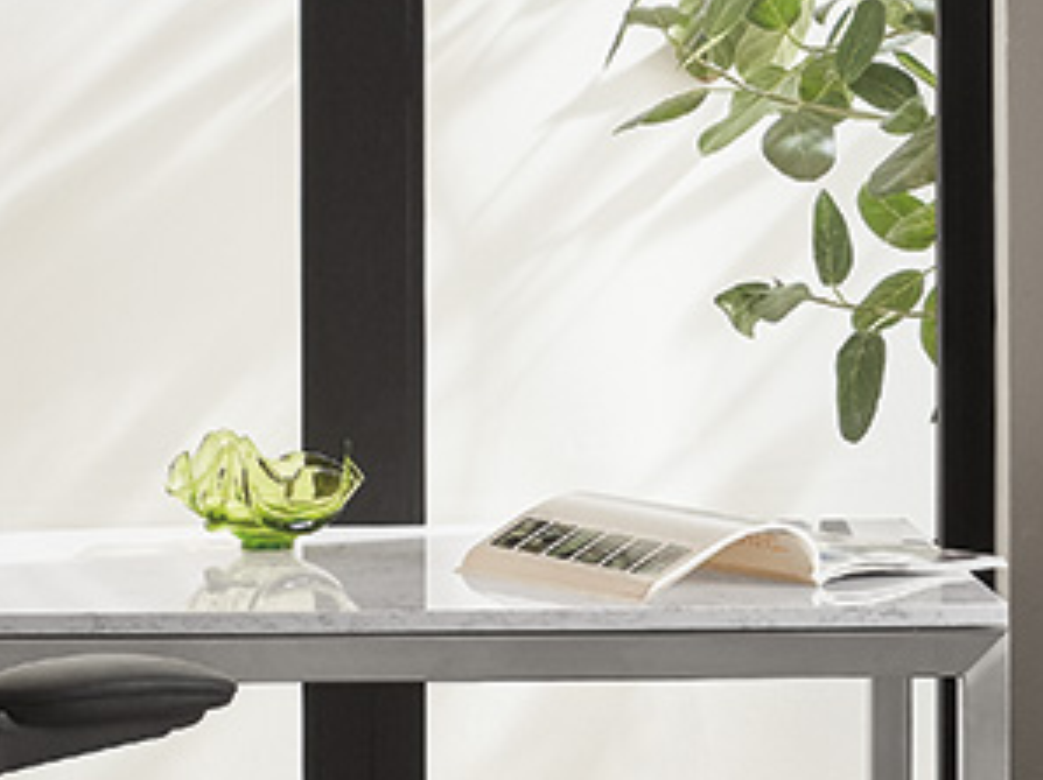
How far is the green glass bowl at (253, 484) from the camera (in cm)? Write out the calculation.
Edge pixels: (168, 471), (342, 511)
Actual size ≈ 18.3 cm
Apparent size = √((342 − 168)² + (511 − 471)²) = 179 px
Focal length ≈ 3450 px
Depth = focal length × actual size ÷ apparent size = 3450 × 18.3 ÷ 179 = 352.7 cm
